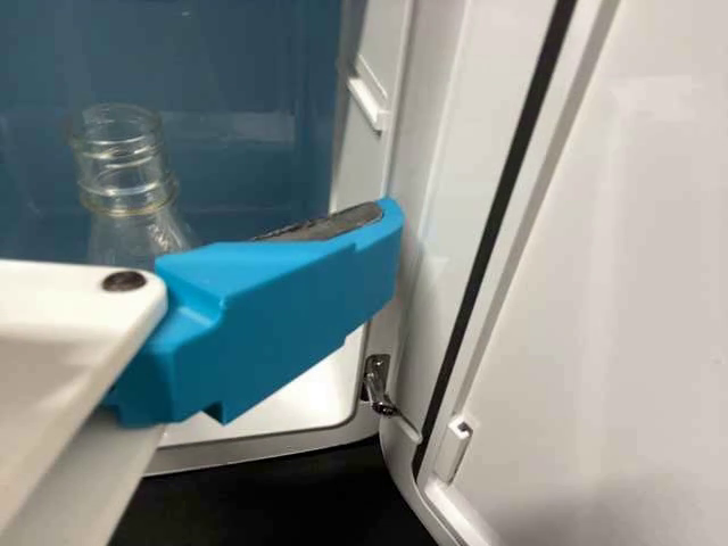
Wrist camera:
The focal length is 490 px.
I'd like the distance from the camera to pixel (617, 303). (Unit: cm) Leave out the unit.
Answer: 13.0
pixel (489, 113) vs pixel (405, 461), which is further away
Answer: pixel (405, 461)
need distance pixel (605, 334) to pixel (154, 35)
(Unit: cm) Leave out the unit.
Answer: 31.1
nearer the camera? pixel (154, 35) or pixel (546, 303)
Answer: pixel (546, 303)
